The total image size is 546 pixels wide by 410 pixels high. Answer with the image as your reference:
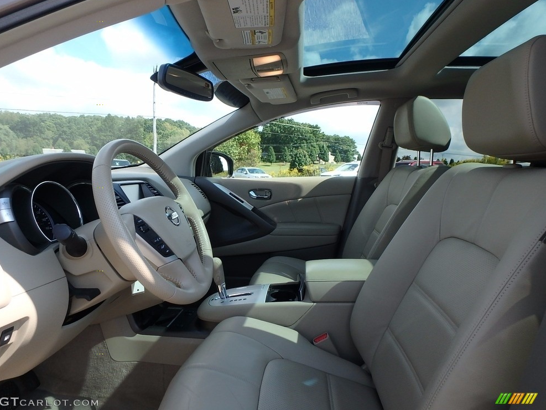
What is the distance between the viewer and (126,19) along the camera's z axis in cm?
75

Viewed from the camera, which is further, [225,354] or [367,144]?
[367,144]

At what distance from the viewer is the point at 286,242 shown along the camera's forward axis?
2631 millimetres

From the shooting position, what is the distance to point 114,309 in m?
1.44

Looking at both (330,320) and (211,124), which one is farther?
(211,124)

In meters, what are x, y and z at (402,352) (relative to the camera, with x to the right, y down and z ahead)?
(0.36, 0.41, 1.03)

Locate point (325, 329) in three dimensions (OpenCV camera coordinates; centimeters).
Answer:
(19, 47, 139)

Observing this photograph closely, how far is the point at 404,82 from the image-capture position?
2268 mm

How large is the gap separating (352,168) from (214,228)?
3.63ft

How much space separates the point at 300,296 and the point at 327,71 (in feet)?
4.58

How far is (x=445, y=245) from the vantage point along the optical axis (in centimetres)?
111

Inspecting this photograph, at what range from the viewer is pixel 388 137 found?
259 cm

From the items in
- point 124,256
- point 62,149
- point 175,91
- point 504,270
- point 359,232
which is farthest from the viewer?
point 359,232

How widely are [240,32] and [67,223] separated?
994 millimetres

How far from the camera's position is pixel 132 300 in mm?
1443

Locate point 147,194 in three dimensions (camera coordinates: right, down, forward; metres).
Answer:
(-0.67, -0.05, 1.98)

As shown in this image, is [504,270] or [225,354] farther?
[225,354]

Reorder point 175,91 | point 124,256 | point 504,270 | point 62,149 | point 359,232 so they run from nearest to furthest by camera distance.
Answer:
1. point 504,270
2. point 124,256
3. point 62,149
4. point 175,91
5. point 359,232

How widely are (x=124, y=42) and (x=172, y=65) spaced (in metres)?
0.32

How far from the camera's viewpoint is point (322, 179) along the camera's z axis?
279 cm

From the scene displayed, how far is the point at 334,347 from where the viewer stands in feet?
4.49

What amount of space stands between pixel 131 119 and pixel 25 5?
4.22 feet

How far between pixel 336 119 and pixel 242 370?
1943 mm
